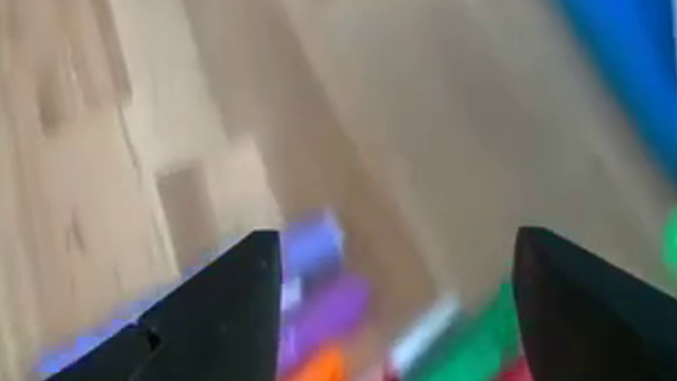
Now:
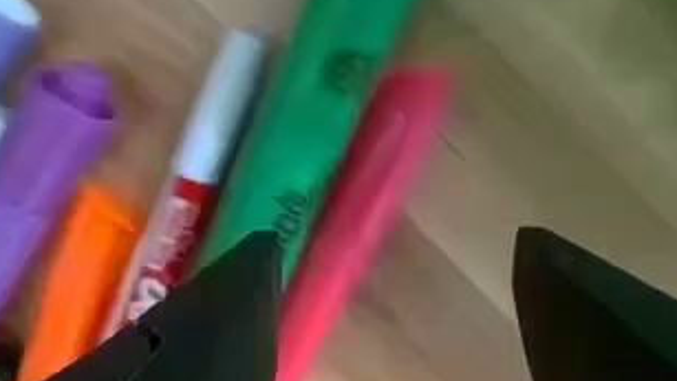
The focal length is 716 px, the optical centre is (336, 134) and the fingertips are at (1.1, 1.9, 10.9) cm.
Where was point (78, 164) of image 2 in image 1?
[334, 329]
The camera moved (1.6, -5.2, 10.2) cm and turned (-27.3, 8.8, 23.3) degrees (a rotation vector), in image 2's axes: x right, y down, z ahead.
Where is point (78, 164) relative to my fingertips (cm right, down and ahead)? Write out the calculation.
Match in image 1: (334, 329)
Lens distortion: small
Without the rotation = (334, 329) rotated by (27.3, -8.8, -23.3) degrees = (233, -2)
Disparity in y = -2 − 164 = -166 px
Pixels from centre = -2 − 134 = -136 px
Depth = (focal length × move down − pixels from centre × move ahead) ÷ disparity = (716 × (-5.2) − (-136) × 10.2) ÷ (-166) = (-3723.2 − (-1387.2)) ÷ (-166) = -2336 ÷ (-166) = 14.1 cm
Right of the camera = (x − centre x) × depth ÷ focal length = (78 − 336) × 14.1 ÷ 716 = -5.1 cm
Down from the camera = (y − centre y) × depth ÷ focal length = (164 − 134) × 14.1 ÷ 716 = 0.6 cm
From the fingertips = (right, down, depth) − fingertips = (-5.1, 0.6, 14.1) − (1.1, 1.9, 10.9) = (-6.2, -1.3, 3.2) cm
If I closed now, would that point be between the fingertips? no
